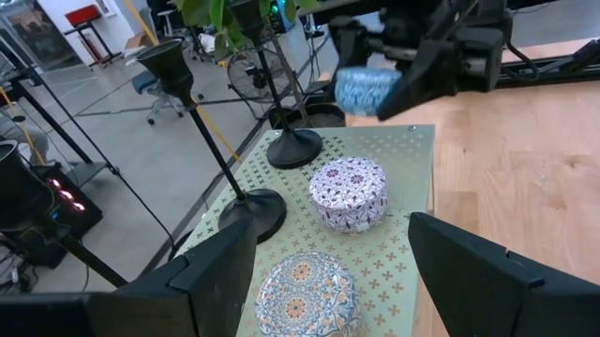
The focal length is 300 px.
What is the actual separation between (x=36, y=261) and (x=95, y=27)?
4.884 metres

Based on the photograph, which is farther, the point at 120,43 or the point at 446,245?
the point at 120,43

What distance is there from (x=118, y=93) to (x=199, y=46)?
1437mm

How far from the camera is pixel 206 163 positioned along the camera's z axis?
231.5cm

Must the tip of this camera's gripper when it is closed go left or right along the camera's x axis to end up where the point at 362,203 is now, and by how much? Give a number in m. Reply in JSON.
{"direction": "right", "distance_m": 0.034}

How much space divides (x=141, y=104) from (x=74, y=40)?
291.7 centimetres

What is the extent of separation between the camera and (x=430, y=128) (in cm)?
32.6

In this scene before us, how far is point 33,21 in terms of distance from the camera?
4.905m

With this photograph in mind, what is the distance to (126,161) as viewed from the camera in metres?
2.709

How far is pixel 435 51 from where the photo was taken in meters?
0.248

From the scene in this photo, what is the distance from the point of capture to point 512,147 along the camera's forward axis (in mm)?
456

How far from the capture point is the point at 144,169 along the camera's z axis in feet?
8.187

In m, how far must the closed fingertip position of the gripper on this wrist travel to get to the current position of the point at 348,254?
0.137

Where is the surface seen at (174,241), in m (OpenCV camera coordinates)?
(-0.742, 0.403, 1.755)

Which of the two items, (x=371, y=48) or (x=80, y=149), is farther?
(x=80, y=149)

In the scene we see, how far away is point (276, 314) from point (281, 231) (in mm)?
105

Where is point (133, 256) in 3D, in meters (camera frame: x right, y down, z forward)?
(-0.984, 0.497, 1.753)

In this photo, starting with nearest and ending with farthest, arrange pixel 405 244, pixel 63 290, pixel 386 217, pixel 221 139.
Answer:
pixel 405 244
pixel 386 217
pixel 63 290
pixel 221 139

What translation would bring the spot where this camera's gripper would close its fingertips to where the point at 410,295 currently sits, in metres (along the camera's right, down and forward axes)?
(0.061, 0.063, 0.089)

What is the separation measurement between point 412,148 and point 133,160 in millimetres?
2875

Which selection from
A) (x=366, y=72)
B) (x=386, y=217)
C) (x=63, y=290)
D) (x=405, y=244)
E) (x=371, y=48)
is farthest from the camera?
(x=63, y=290)

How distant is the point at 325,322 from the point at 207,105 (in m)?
3.294

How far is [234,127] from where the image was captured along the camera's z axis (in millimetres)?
2629

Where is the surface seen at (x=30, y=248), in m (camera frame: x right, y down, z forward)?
(-1.632, 0.461, 1.800)

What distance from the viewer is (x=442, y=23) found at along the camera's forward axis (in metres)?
0.268

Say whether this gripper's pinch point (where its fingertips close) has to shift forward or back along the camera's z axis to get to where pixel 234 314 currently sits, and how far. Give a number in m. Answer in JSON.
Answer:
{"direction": "back", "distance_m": 0.027}
